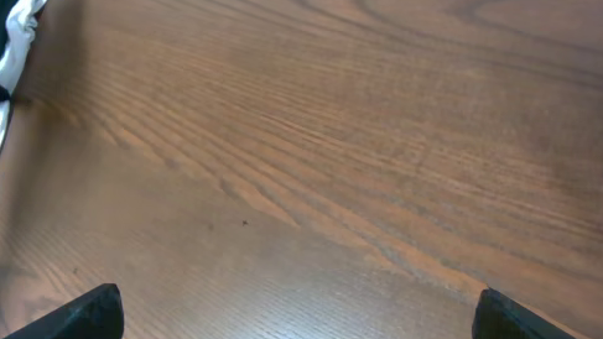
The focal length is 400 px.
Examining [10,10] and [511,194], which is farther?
[10,10]

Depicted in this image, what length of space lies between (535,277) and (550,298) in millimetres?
16

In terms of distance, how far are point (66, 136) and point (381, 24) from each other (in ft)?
1.388

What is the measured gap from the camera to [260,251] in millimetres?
374

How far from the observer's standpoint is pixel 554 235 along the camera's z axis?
0.960 feet

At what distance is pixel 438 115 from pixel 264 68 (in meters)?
0.193

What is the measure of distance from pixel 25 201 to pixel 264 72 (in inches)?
14.23

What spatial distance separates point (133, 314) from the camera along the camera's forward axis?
15.91 inches

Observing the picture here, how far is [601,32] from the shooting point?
323 millimetres

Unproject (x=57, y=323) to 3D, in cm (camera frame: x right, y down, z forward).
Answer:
(-4.4, 2.8, 7.2)

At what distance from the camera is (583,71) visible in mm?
319

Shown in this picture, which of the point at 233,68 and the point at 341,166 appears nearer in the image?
the point at 341,166

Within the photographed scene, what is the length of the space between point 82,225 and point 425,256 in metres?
0.386

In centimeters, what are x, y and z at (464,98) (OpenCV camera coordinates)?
(14.1, -6.1, 34.8)

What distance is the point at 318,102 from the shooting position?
400 mm

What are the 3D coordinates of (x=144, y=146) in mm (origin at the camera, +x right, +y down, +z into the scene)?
(-185, -27, 469)

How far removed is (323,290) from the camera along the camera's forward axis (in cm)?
34.2

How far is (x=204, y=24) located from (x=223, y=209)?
0.790ft

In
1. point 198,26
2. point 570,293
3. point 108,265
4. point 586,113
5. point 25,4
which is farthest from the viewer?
point 25,4

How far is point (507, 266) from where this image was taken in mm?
298

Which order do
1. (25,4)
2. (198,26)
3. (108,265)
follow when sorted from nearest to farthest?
(108,265)
(198,26)
(25,4)

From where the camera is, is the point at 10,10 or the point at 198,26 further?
the point at 10,10

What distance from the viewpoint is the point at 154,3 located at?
54.2 centimetres
